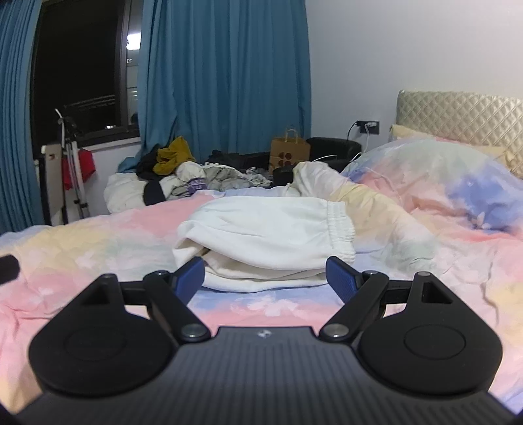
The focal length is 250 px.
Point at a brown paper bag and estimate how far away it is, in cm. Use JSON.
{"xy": [287, 151], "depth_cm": 177.4}
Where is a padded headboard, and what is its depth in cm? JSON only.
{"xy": [453, 120], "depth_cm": 95.1}
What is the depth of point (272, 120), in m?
1.930
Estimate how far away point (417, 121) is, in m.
1.129
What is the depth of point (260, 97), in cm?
182.9
